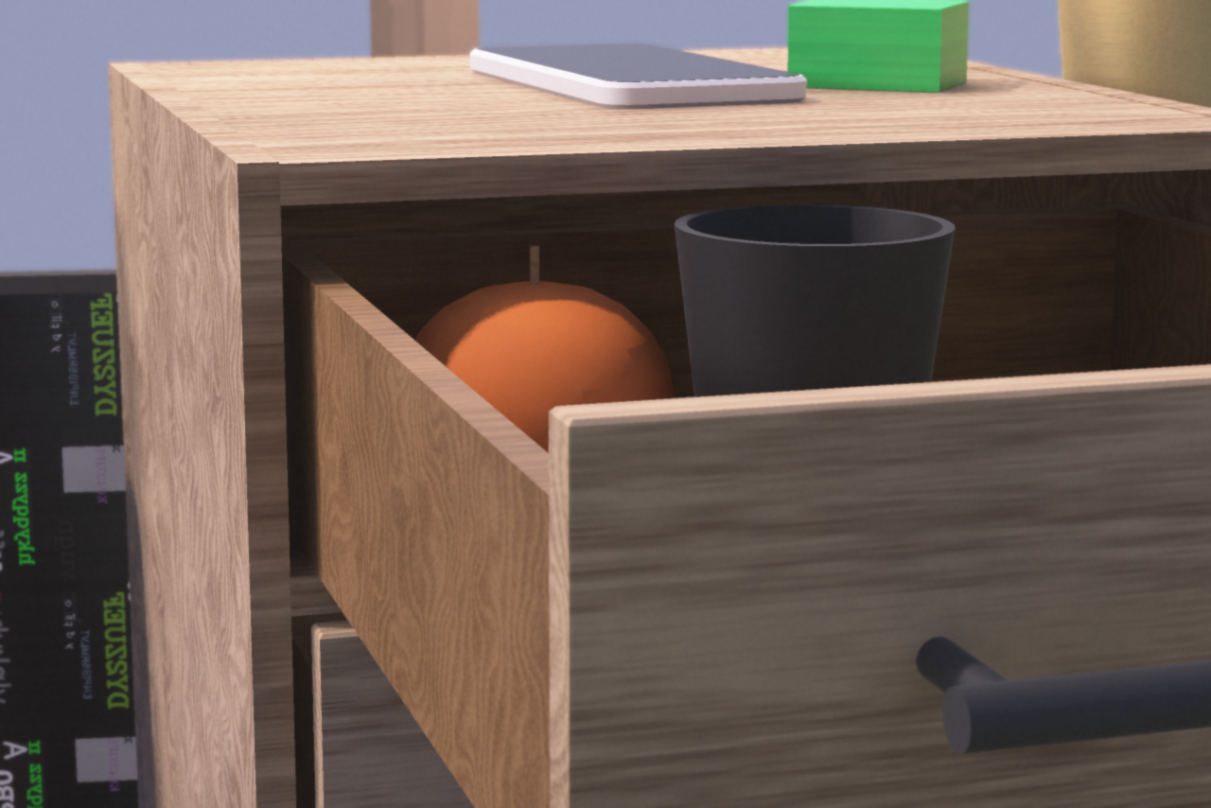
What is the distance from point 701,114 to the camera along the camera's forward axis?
0.752m

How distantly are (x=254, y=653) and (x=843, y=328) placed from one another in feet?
0.572

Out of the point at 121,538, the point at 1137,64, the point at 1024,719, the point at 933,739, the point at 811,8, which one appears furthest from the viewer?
the point at 121,538

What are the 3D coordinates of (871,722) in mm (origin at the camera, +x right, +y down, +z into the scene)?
(46, 55, 439)

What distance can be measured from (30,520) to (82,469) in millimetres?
33

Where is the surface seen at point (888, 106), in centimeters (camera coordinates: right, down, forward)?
(8.6, -9.0, 77.4)

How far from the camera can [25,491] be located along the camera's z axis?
44.41 inches

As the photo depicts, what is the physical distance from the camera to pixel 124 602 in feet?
3.754

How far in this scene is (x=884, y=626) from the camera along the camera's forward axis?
43.6cm

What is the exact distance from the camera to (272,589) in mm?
658

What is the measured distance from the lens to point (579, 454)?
0.413 metres

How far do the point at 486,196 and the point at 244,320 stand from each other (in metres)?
0.069

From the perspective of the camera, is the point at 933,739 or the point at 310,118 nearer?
the point at 933,739

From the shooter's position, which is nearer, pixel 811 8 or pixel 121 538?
pixel 811 8

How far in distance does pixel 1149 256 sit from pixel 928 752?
1.128ft

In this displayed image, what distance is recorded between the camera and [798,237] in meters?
0.682

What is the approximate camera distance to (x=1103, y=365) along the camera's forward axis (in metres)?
0.782
